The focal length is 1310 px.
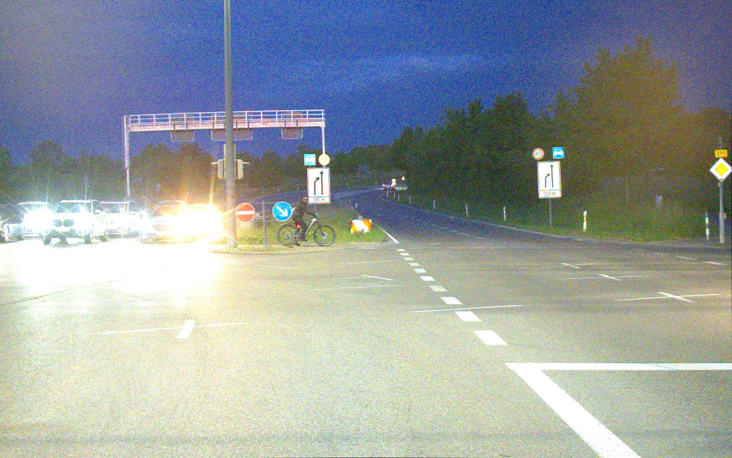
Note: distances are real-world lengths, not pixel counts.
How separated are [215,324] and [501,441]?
8.57m

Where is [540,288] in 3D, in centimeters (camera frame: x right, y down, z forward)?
(324, 117, 2399)

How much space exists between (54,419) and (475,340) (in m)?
6.53

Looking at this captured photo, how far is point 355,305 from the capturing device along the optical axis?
20.0 m

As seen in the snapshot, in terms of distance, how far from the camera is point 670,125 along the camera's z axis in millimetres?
67153

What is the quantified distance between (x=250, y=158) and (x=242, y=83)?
2.40m

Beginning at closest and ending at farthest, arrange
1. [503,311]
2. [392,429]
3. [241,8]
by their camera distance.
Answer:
1. [392,429]
2. [503,311]
3. [241,8]

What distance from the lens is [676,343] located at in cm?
1454

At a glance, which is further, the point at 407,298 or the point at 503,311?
the point at 407,298

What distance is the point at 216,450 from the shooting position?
8.16 metres

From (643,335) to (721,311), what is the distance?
4186mm

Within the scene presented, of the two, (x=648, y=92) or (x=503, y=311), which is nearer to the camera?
(x=503, y=311)

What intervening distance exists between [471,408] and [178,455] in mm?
2627

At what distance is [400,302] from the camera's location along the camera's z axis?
2065 cm

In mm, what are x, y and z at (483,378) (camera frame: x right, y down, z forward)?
(1059, 1352, 11578)

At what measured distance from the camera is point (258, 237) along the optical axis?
47.3 m

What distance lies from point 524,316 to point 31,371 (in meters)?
8.15

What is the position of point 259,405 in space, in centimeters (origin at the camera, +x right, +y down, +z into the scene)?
(-81, 138, 1007)

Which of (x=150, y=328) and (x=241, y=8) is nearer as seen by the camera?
(x=150, y=328)

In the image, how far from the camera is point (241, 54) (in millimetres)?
42244

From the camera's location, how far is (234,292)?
73.9ft

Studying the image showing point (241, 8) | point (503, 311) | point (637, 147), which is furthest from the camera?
point (637, 147)

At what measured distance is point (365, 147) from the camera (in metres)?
73.0
